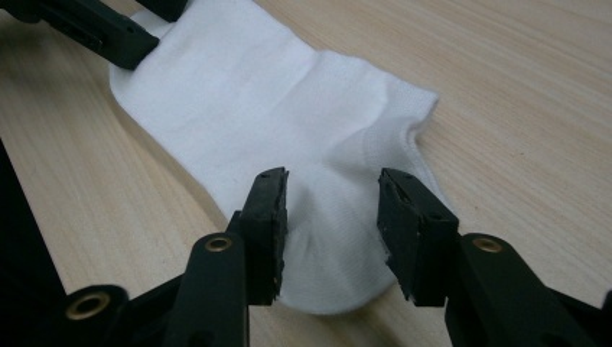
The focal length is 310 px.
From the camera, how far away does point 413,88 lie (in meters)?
0.10

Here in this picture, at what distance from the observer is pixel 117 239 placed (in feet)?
0.41

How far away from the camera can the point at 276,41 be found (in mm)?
143

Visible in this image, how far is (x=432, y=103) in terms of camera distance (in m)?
0.10

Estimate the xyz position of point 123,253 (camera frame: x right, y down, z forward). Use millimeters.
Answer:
(-70, 31, 120)

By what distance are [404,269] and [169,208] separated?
0.312 feet

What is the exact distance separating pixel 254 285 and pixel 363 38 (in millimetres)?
137

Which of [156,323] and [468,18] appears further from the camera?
[468,18]

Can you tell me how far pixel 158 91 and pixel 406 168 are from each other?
0.356 feet

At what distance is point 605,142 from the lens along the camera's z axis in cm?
12.1

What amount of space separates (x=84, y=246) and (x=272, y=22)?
0.13m

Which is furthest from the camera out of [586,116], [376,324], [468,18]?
[468,18]

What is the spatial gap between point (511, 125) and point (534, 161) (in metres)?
0.02

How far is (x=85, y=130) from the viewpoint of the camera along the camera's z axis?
0.15m

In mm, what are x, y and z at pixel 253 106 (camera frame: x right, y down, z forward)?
(-21, -27, 129)

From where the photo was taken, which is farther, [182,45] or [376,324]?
[182,45]

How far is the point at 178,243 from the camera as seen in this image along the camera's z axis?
120 millimetres

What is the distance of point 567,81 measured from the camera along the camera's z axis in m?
0.14

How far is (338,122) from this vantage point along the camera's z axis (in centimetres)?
10.9

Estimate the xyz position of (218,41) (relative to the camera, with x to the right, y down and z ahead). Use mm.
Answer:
(-40, -61, 146)

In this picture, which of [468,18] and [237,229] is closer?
[237,229]

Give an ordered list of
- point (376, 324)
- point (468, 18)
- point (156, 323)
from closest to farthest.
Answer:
point (156, 323), point (376, 324), point (468, 18)

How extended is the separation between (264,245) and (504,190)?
0.10 metres
